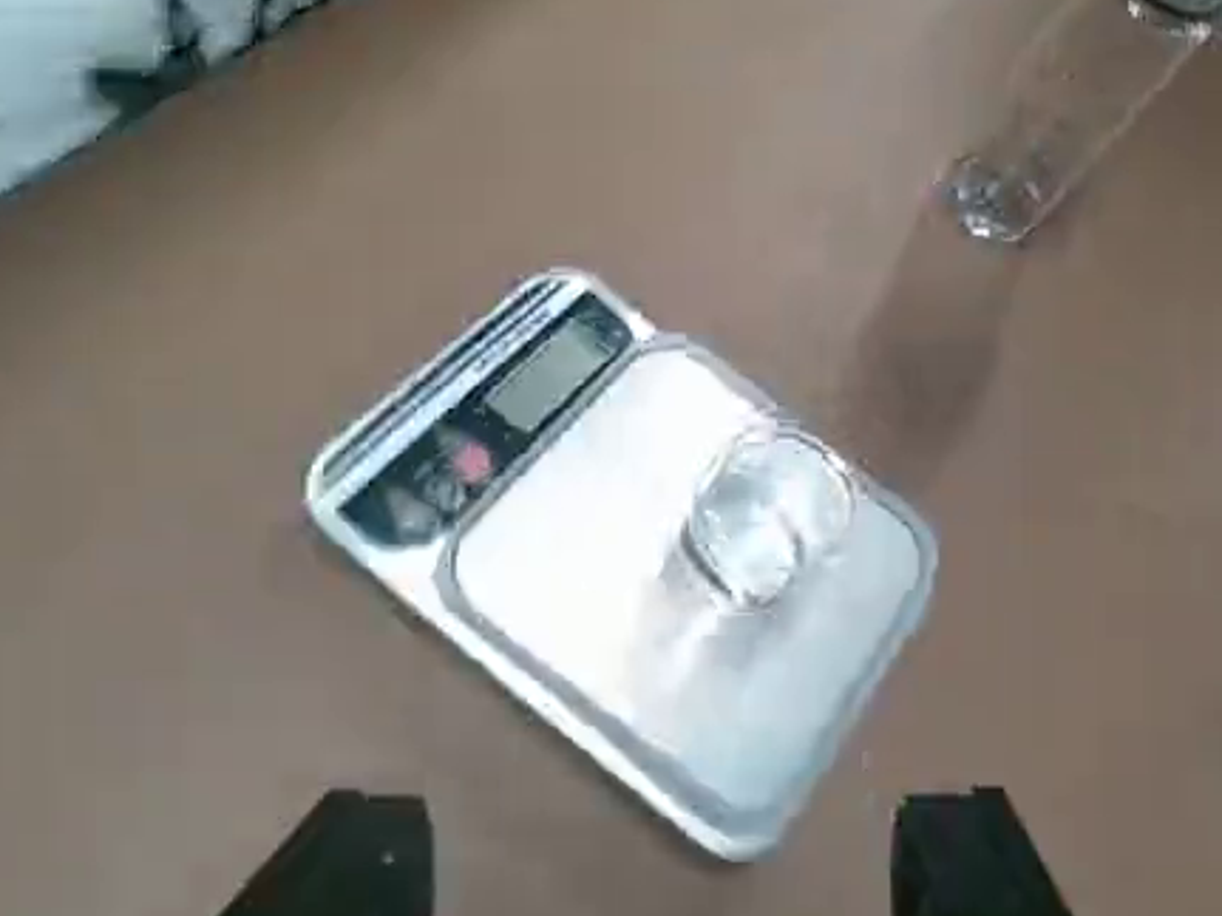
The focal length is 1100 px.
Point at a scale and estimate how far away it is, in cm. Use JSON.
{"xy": [625, 596], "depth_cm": 38.4}
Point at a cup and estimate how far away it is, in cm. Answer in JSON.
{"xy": [758, 517], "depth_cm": 41.4}
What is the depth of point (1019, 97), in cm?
51.4
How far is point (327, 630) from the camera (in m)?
0.367
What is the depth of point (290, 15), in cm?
47.9
